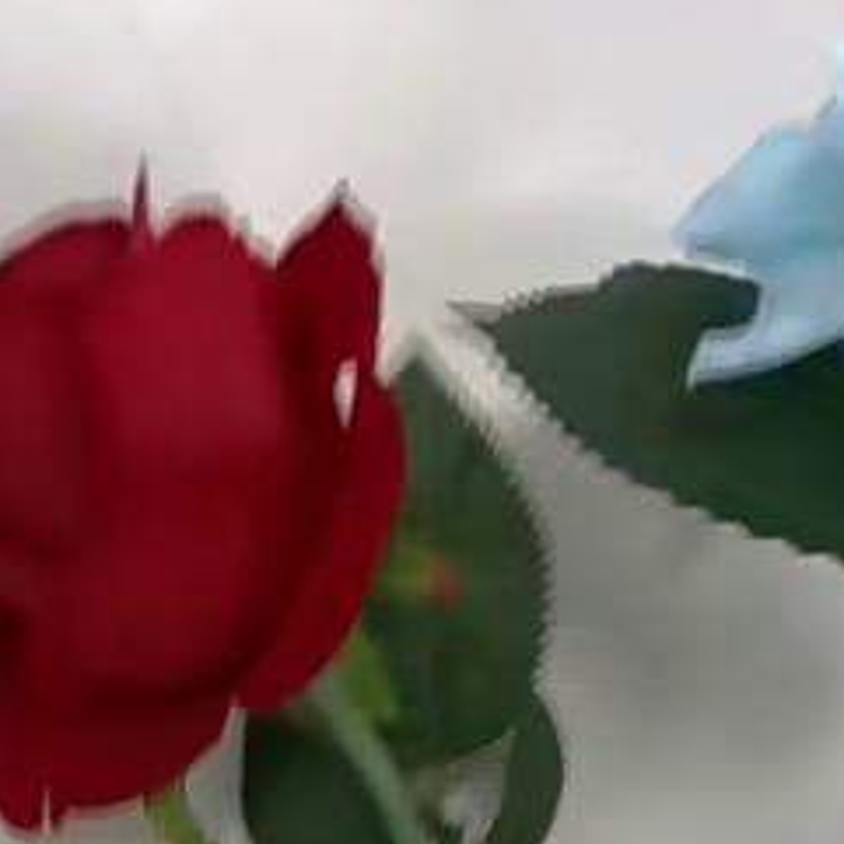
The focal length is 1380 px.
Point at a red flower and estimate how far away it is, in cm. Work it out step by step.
Location: (127, 492)
Edges: (55, 224), (261, 708)
Size in the image = √((261 − 55)² + (708 − 224)²) = 526 px
True size ≈ 7.0 cm
Distance = focal length × true size / size in the image = 1380 × 7.0 / 526 = 18.4 cm
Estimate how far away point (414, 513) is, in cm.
23.8
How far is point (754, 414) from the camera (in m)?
0.236
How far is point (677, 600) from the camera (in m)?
0.315
